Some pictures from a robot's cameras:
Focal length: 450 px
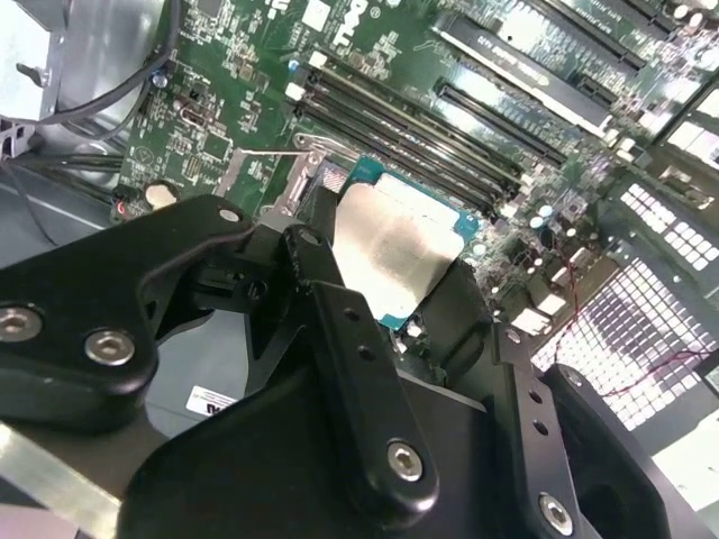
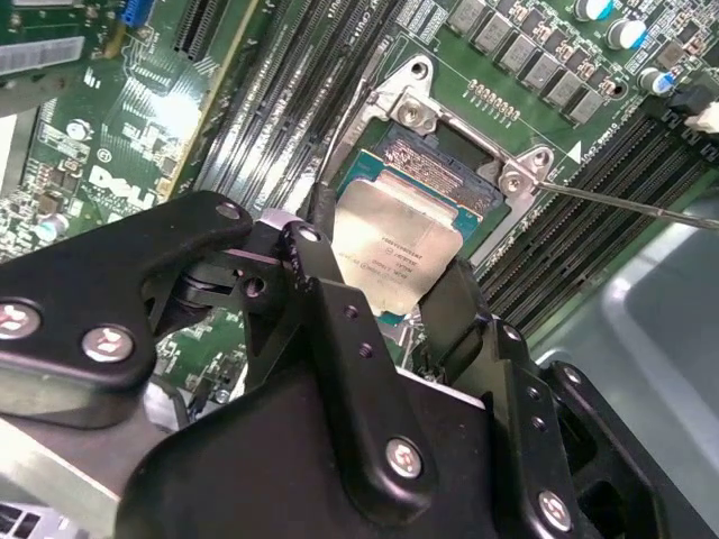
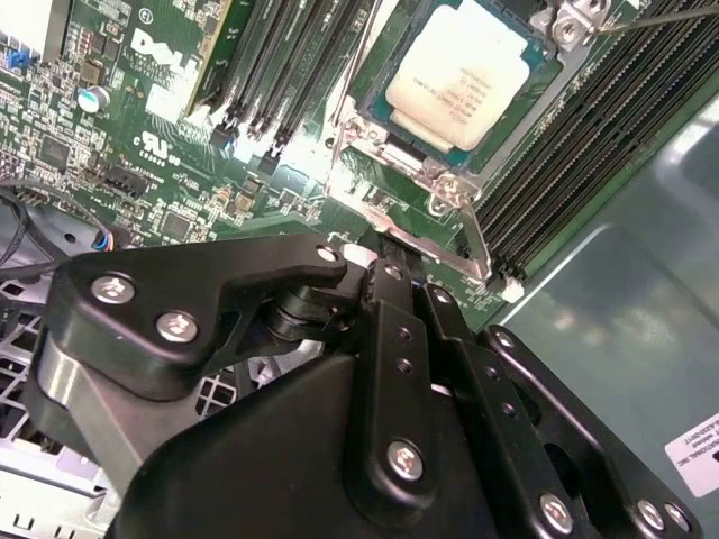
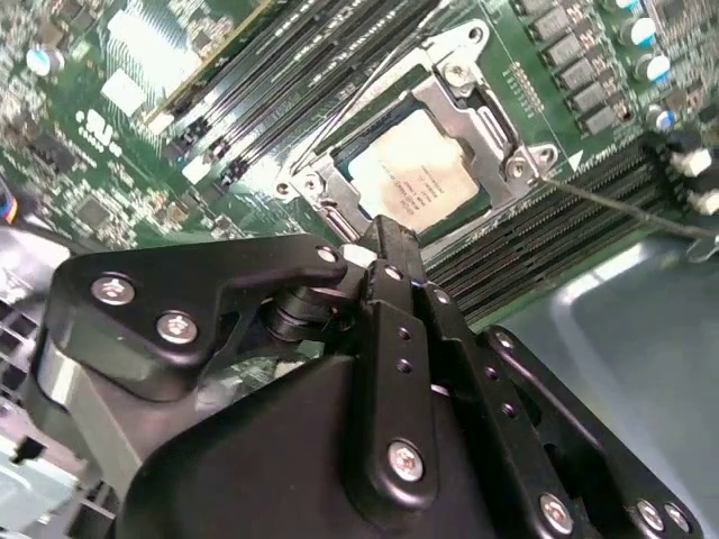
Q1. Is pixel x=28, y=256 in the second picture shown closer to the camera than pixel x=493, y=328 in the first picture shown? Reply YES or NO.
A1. YES

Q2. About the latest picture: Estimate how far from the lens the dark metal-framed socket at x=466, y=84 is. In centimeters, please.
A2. 16.7

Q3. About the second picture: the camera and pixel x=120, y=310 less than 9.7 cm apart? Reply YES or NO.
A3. YES

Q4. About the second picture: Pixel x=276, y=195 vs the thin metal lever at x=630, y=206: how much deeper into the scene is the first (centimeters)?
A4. 4.6

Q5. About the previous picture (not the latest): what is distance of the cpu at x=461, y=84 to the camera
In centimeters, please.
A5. 16.8

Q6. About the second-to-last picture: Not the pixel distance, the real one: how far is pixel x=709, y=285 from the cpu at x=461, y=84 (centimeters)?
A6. 11.0

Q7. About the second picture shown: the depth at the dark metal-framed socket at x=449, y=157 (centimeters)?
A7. 16.5

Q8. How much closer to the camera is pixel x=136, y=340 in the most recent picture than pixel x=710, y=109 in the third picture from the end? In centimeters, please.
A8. 7.8

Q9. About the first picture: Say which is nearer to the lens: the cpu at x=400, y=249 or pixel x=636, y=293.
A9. cpu at x=400, y=249

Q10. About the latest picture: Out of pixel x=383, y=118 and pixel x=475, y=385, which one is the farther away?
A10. pixel x=383, y=118

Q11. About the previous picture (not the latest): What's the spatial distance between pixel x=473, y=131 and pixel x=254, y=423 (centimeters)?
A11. 15.0

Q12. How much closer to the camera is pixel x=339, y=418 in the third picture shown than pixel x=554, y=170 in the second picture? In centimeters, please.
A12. 9.6

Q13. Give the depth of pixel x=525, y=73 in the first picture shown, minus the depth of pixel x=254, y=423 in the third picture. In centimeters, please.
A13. 12.2

